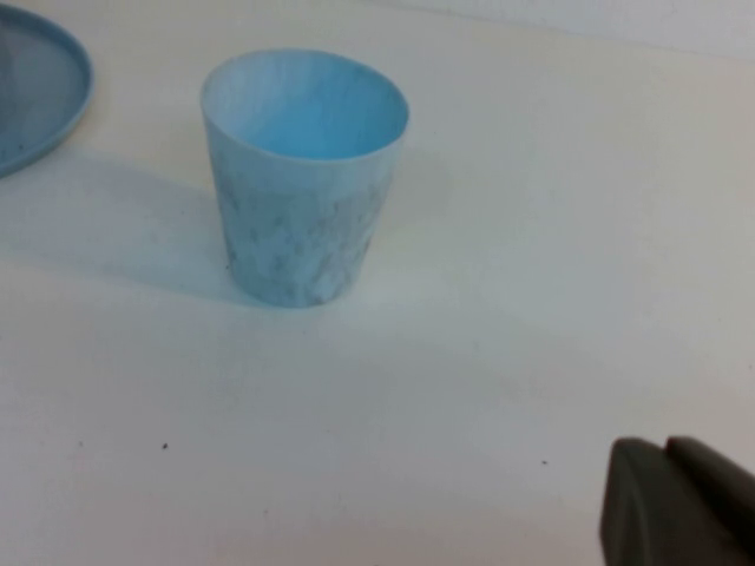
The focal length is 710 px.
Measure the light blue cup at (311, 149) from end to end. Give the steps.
Physical size: about 9.9 cm
Edges: (296, 50), (334, 298)
Size in the image = sqrt((334 - 296)^2 + (298 - 50)^2) = 251 px
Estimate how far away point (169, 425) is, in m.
0.255
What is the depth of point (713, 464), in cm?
10.4
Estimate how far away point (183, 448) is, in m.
0.250
